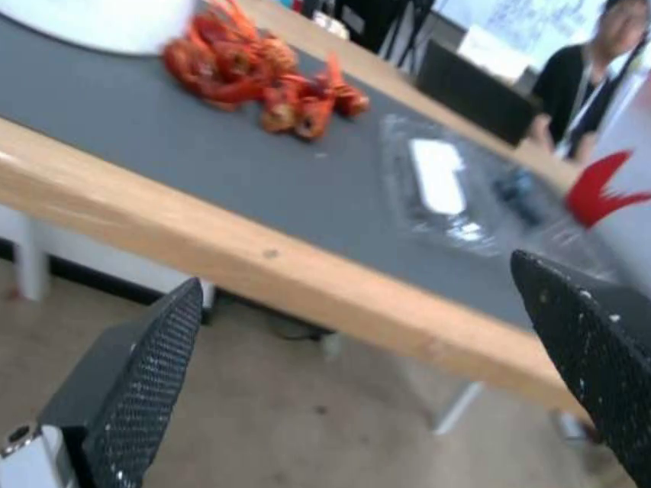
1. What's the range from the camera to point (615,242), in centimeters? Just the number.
51.2
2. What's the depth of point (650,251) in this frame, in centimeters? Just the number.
46.2
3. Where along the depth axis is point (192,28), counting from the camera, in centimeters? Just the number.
38.3
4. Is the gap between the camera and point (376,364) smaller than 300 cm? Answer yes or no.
Yes
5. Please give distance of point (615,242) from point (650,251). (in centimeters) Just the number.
5.0
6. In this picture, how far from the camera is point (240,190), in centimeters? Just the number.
25.9
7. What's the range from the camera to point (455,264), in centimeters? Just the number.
31.1
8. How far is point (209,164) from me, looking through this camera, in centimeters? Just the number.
26.5
